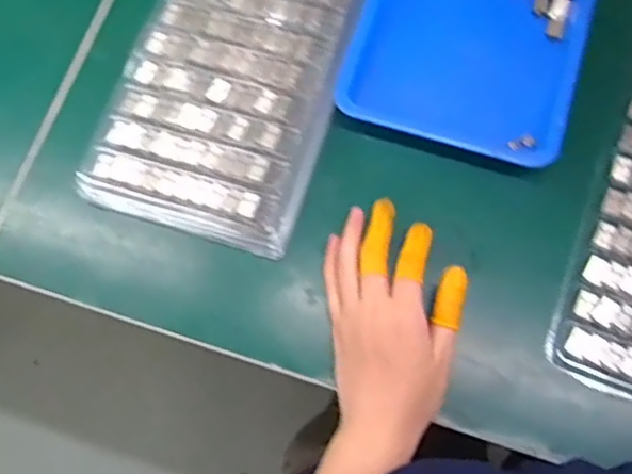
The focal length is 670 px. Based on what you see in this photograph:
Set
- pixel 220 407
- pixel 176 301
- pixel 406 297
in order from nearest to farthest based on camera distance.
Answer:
pixel 406 297, pixel 176 301, pixel 220 407

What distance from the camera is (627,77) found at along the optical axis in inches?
21.06

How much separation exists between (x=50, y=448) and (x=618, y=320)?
42.00 inches

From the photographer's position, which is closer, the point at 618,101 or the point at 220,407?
the point at 618,101

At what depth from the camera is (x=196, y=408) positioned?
1.187 meters

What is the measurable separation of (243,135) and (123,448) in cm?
90.1

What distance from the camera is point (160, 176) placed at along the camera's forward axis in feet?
1.640

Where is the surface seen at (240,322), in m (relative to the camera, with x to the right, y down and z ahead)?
(-0.101, 0.113, 0.895)

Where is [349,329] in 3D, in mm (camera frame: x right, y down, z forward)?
(22, 63, 457)

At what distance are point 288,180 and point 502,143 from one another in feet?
0.561

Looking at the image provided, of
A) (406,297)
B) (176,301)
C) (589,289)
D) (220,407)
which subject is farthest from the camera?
(220,407)

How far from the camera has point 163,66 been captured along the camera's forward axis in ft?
1.731

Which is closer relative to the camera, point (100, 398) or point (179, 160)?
point (179, 160)

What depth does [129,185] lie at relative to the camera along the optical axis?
496mm

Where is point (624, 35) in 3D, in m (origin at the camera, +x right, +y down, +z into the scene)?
(0.251, -0.165, 0.547)

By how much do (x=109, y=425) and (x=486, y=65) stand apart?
38.55 inches

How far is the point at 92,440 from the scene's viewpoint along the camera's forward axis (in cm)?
122.5

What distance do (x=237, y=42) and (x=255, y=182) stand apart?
0.125 m

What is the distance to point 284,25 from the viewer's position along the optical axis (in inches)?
21.02

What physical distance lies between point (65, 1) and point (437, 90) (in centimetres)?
49.2

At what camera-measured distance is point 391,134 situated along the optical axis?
521 mm

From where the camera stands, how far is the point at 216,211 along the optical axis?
1.590 ft
